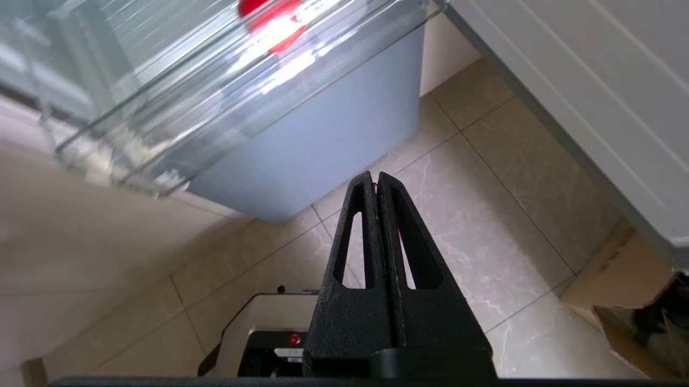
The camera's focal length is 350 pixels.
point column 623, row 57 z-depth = 26.3 cm
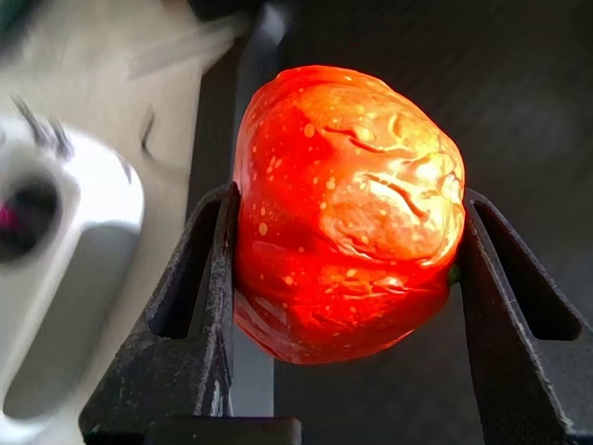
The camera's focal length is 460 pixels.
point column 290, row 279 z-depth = 8.6 cm
